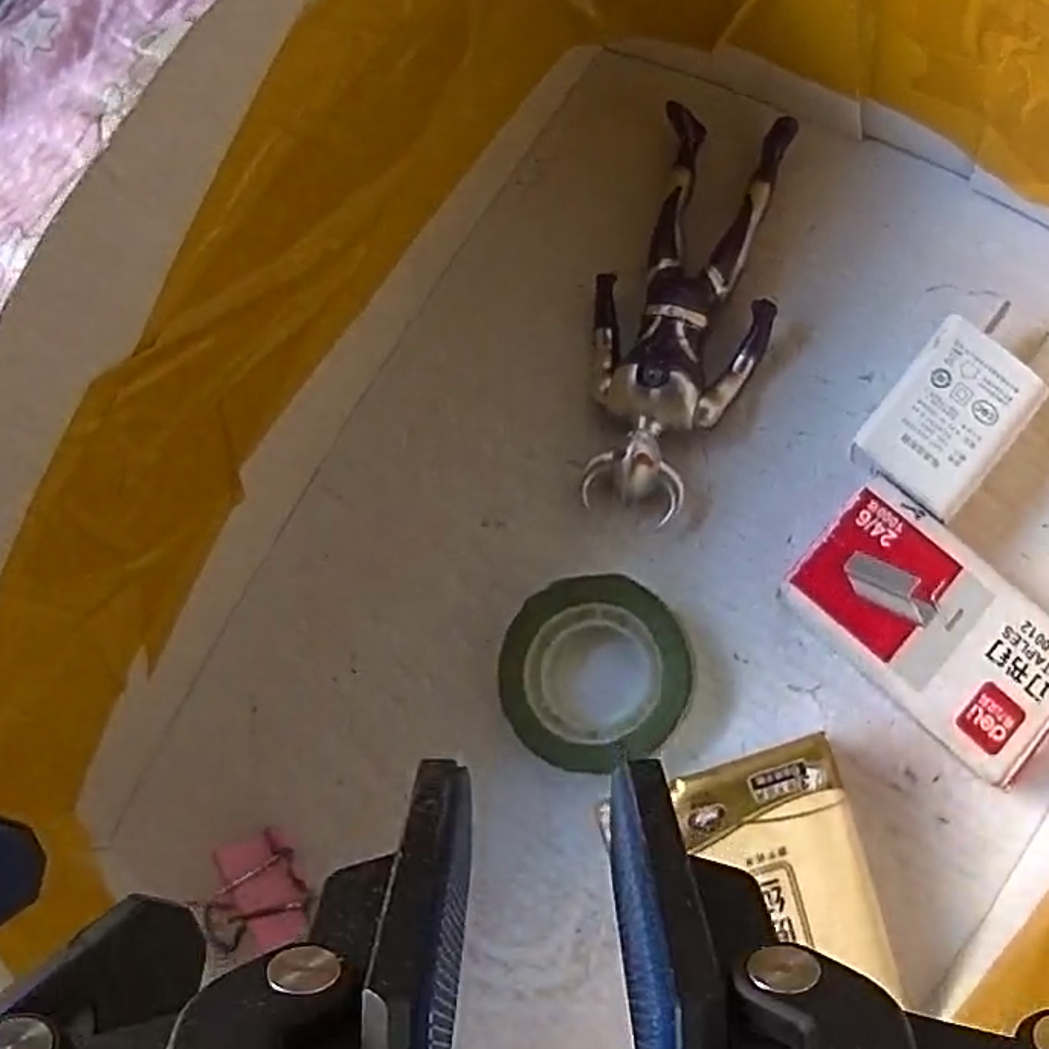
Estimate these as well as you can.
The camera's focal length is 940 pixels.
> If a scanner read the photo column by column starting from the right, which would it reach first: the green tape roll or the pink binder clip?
the green tape roll
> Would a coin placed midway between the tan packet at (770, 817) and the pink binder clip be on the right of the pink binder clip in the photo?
yes
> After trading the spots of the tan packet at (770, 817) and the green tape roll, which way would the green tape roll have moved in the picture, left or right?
right
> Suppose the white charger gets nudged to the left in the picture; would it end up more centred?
yes
